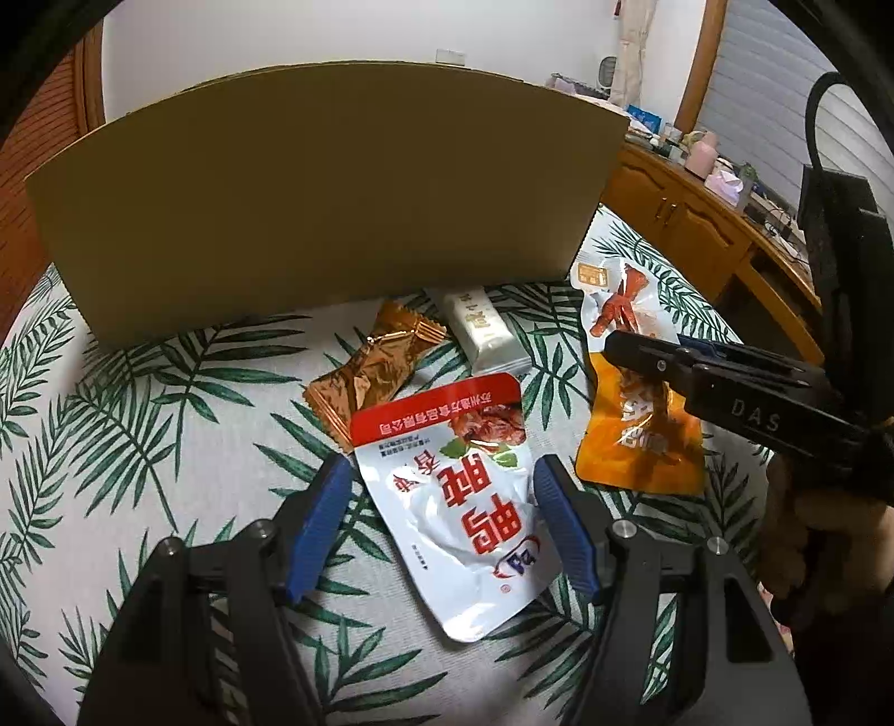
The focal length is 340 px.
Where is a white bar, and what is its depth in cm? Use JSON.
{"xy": [486, 330], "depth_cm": 16.2}
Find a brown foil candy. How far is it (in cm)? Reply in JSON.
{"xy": [380, 368], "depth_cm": 13.8}
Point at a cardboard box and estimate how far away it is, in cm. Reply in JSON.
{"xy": [334, 206], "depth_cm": 13.0}
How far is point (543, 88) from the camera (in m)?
0.107
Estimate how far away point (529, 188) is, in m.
0.154
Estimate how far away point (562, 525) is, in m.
0.088
